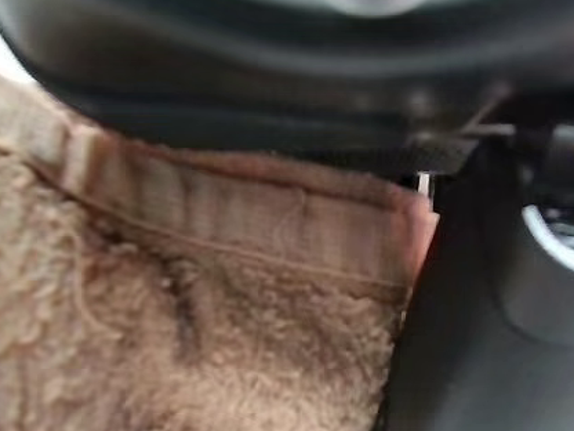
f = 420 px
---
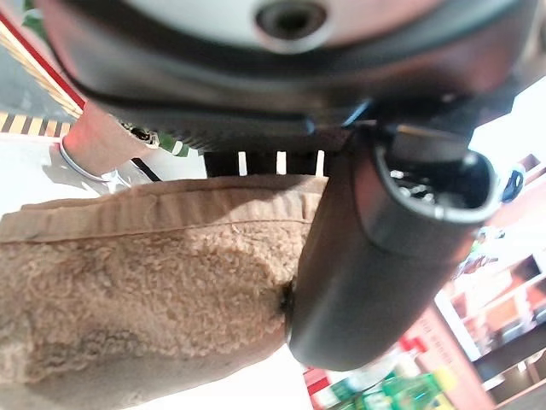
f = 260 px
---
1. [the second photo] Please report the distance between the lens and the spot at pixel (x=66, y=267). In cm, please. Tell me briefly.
The z-distance from the camera to the spot at pixel (x=66, y=267) is 9.5 centimeters.
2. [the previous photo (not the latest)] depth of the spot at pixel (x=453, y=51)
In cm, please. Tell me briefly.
The z-distance from the camera to the spot at pixel (x=453, y=51) is 5.2 centimeters.
